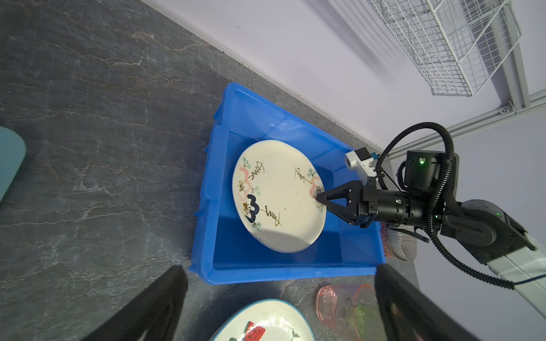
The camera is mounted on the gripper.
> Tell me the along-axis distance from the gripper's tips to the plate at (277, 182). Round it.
26 cm.
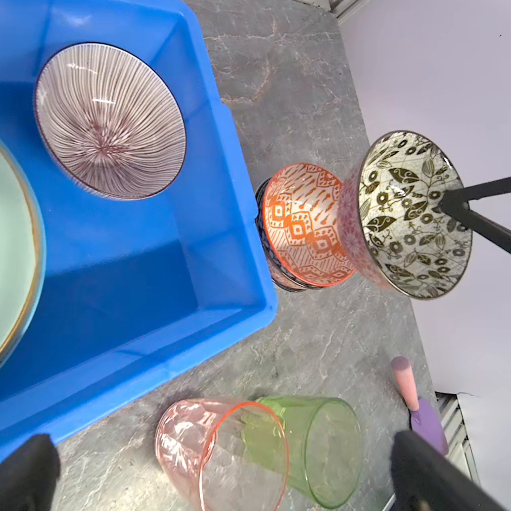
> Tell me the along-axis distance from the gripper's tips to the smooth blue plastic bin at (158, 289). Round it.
21 cm.
